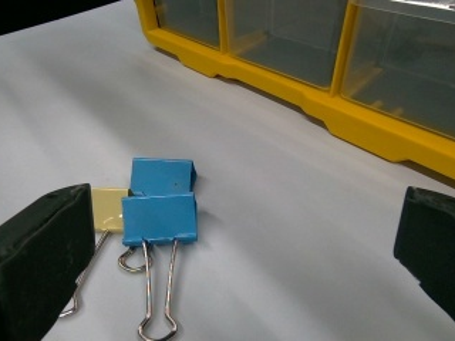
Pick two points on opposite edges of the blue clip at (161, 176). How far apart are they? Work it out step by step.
Actual size: about 4.2 cm
Edge pixels: (131, 176), (195, 176)
Size in pixels = 195 - 131 = 64 px
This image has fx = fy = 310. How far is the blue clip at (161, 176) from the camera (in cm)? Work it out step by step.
Depth = focal length * actual size / size in pixels = 310 * 4.2 / 64 = 20.3 cm
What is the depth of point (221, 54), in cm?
30.1
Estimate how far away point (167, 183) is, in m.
0.201
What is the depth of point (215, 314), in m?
0.151
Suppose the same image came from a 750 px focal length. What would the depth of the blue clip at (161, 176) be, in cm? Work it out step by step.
Depth = focal length * actual size / size in pixels = 750 * 4.2 / 64 = 49.2 cm
